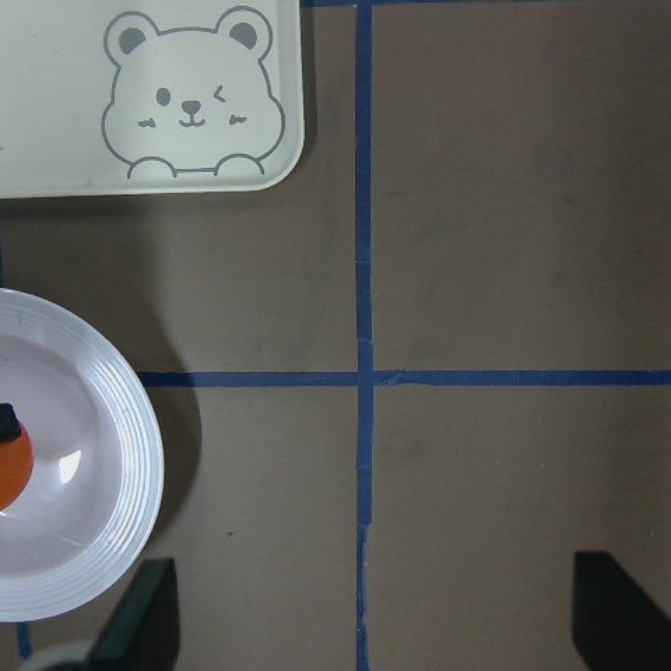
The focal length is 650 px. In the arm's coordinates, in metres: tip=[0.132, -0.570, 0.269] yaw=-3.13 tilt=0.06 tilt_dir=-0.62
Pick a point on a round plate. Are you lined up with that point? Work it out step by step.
Round plate: pixel (76, 530)
Spot straight below the gripper: (360, 389)
Offset right in the image ≈ -0.193 m
Offset up in the image ≈ -0.093 m
Image right, in the arm's axes = (cos(yaw), sin(yaw)) = (cos(-3.13), sin(-3.13)) = (-1.000, -0.012)
Image up, in the arm's axes = (-sin(yaw), cos(yaw)) = (0.012, -1.000)
Move = offset right * image right + offset up * image up = -0.193 * (-1.000, -0.012) + (-0.093) * (0.012, -1.000) = (0.192, 0.095) m
New position = tip + move = (0.132, -0.570) + (0.192, 0.095) = (0.324, -0.475) m
Distance to move = sqrt(0.192^2 + 0.095^2) = 0.214 m
Lined up (within 0.02 m)? 0.214 >= 0.02, so no
